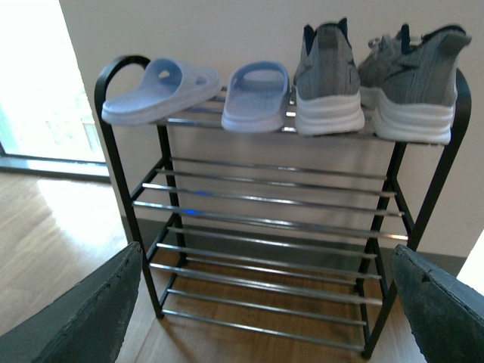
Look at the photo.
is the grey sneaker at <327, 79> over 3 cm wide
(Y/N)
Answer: Y
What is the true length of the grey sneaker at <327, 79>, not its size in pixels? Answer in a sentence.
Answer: The estimate for the length of the grey sneaker at <327, 79> is 11.8 cm.
